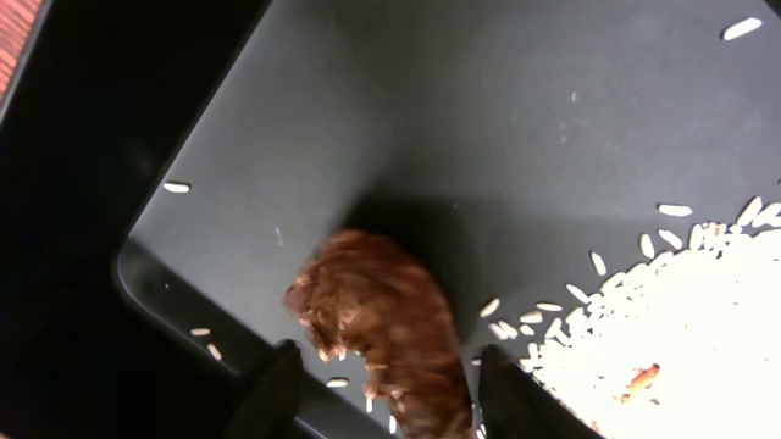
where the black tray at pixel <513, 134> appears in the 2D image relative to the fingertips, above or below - above
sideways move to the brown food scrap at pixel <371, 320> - 0.4 cm to the left
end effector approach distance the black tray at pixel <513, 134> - 2.2 cm
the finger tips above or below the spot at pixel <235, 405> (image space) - above
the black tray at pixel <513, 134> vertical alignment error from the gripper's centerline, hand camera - 4.9 cm up
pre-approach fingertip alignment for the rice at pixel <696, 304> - 7.8 cm to the right / 0.9 cm up
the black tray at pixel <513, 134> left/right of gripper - right
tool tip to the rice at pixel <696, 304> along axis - 1.0 cm
